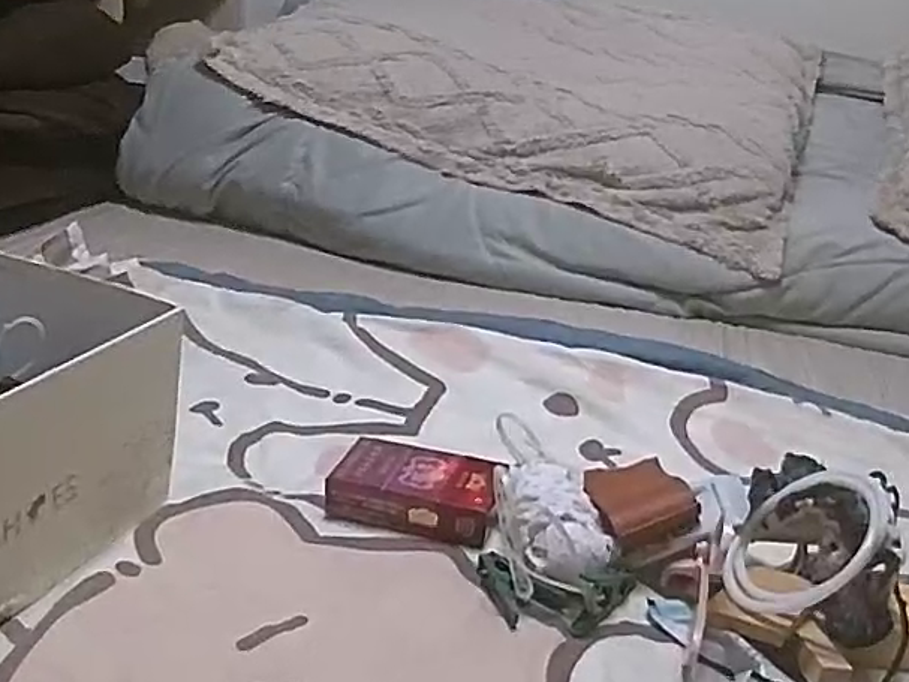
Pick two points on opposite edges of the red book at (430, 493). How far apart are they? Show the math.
Real span ≈ 8.7 cm
Opposite edges: (329, 472), (492, 506)
Apparent span = √((492 - 329)² + (506 - 472)²) = 167 px
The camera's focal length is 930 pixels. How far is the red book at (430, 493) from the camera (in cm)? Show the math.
Depth = focal length × real span / apparent span = 930 × 8.7 / 167 = 48.4 cm
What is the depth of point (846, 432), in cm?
55.6
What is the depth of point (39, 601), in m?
0.41
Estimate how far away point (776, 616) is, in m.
0.37
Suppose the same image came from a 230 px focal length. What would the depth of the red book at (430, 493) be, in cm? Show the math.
Depth = focal length × real span / apparent span = 230 × 8.7 / 167 = 12.0 cm
